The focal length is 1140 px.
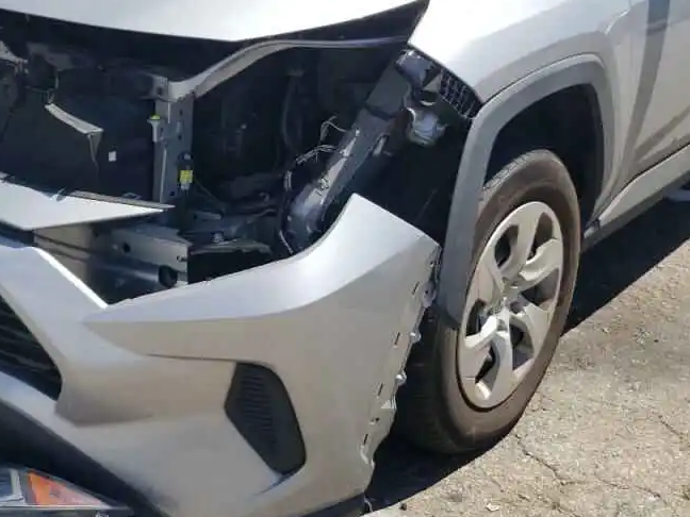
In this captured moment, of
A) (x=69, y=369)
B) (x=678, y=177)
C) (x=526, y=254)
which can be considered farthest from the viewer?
(x=678, y=177)

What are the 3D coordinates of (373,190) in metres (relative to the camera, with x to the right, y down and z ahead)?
(0.06, -0.15, 2.59)

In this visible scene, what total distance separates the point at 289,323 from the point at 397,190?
462 mm

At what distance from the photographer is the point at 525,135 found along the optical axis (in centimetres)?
310

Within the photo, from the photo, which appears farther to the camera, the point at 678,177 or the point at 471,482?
the point at 678,177

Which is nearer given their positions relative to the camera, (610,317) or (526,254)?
(526,254)

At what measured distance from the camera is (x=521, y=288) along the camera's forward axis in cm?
316

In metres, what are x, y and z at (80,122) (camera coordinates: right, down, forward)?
(-0.58, -0.30, 2.43)

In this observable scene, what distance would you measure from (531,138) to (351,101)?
63 centimetres

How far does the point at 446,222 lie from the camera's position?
8.79 feet

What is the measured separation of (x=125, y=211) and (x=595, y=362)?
2040 mm

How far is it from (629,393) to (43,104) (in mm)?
2113

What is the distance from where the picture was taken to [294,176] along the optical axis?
2661 mm

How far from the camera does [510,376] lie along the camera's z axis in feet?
10.5

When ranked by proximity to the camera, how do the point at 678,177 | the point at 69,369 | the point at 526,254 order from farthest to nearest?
the point at 678,177 > the point at 526,254 > the point at 69,369

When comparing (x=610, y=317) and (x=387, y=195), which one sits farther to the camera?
(x=610, y=317)

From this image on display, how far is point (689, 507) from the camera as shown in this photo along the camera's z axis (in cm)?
313

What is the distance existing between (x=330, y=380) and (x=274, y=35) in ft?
2.44

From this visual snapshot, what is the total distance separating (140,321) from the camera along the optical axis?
7.49 feet

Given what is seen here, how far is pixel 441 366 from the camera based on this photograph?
282 centimetres

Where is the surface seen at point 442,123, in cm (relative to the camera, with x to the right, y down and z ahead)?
(22, -31, 260)

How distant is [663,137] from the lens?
3829mm

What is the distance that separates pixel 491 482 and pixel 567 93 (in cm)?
108
